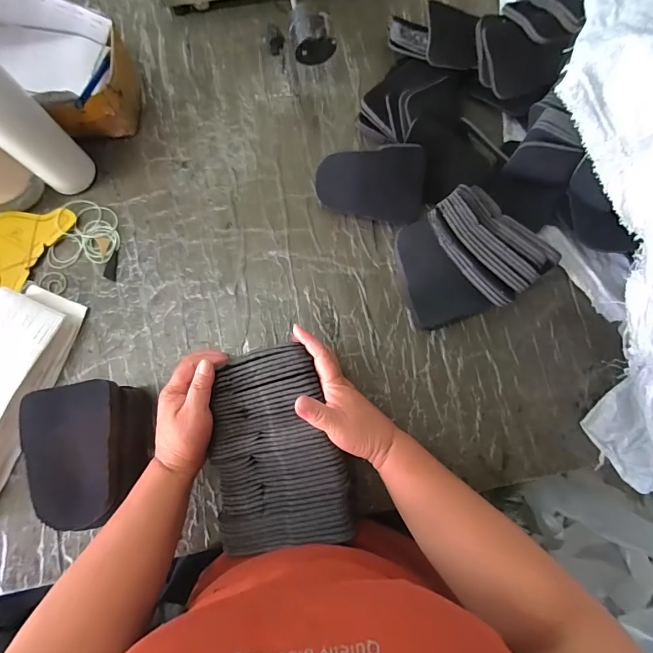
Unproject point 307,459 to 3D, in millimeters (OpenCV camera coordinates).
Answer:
(-20, 130, 391)

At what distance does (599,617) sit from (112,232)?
0.624 metres

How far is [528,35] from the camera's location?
1.558ft

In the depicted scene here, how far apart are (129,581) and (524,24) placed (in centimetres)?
73.9

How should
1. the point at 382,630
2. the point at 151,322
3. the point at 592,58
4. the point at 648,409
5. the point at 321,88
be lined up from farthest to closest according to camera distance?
the point at 321,88
the point at 151,322
the point at 648,409
the point at 592,58
the point at 382,630

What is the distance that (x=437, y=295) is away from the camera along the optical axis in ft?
1.655

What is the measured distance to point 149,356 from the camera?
492 millimetres

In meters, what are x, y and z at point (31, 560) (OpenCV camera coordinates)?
(-0.339, 0.267, 0.447)

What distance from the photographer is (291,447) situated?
39.5 cm

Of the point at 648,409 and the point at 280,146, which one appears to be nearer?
the point at 648,409

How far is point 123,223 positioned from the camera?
1.678ft

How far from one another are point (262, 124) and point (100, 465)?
478mm

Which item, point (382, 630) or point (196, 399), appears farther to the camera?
point (196, 399)

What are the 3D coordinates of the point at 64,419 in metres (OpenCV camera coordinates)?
(-0.277, 0.097, 0.404)

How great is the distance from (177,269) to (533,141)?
464 mm

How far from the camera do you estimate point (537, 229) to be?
20.37 inches

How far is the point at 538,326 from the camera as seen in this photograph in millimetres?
516

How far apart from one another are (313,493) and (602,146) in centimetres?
43.9

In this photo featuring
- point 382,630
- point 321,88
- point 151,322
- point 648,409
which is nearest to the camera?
point 382,630

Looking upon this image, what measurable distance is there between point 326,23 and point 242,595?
59.1 centimetres

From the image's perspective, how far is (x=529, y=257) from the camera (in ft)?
1.429

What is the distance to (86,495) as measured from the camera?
391 mm

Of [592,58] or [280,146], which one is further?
[280,146]
